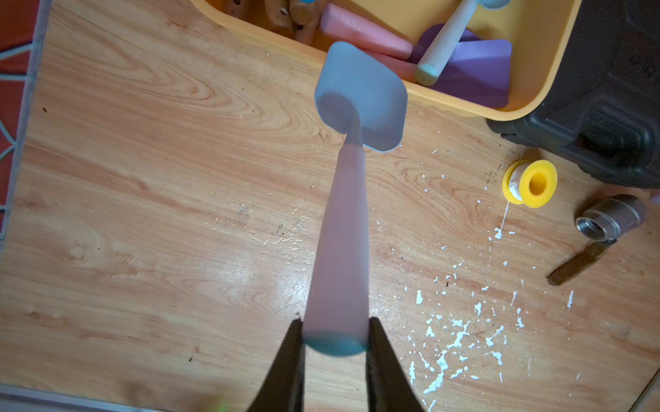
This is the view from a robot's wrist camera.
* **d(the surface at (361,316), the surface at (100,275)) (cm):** 33.4
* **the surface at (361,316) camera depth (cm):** 8.2
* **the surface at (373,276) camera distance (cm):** 31.0
